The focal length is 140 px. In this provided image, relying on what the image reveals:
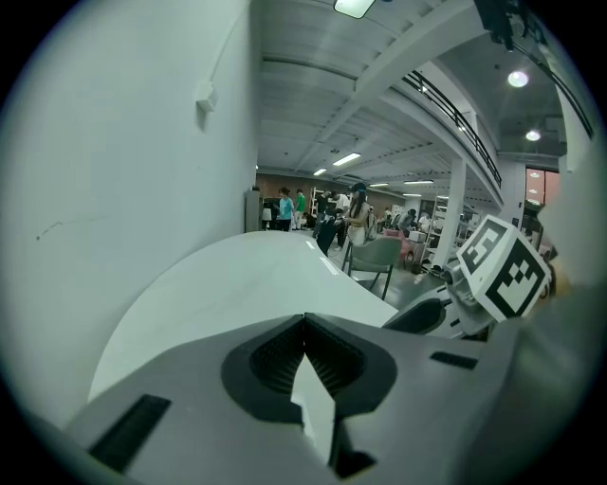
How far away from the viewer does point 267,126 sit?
240.5 centimetres

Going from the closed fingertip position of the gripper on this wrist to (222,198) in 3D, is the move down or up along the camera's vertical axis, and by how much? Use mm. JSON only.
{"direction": "up", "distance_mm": 310}

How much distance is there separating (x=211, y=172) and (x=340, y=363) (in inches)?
30.42

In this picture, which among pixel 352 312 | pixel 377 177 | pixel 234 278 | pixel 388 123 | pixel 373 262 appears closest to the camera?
pixel 352 312

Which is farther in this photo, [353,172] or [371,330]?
[353,172]

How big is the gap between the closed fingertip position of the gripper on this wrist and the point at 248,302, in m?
0.211

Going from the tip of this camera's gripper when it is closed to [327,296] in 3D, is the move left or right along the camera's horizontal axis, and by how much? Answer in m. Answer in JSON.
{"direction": "right", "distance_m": 0.051}

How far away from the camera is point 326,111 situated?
6.037 feet

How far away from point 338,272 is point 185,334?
1.377ft

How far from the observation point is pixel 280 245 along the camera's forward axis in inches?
25.82

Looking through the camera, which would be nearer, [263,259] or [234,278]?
[234,278]

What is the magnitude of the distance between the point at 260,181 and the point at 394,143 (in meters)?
3.883

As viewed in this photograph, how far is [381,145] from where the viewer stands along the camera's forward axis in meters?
2.713

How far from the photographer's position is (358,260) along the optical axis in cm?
128.8

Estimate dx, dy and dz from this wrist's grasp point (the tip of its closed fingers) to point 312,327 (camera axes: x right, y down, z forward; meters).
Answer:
(-0.001, 0.006, -0.018)

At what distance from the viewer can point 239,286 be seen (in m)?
0.319

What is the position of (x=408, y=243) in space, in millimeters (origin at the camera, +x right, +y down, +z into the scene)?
(2695, 37, 3170)

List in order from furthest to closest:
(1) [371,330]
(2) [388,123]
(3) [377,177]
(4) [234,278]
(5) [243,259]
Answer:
1. (3) [377,177]
2. (2) [388,123]
3. (5) [243,259]
4. (4) [234,278]
5. (1) [371,330]

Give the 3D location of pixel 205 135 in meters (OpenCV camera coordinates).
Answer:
(-0.386, -0.425, 0.424)

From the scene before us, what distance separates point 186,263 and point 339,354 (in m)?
0.484

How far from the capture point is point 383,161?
131.92 inches

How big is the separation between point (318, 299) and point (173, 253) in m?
0.433

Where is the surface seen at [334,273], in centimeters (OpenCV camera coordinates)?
(10.1, 9.8, 44.2)

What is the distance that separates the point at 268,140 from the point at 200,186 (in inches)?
138.44

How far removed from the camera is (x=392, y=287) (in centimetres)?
175.8

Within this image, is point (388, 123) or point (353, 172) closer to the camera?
point (388, 123)

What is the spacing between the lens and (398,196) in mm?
4438
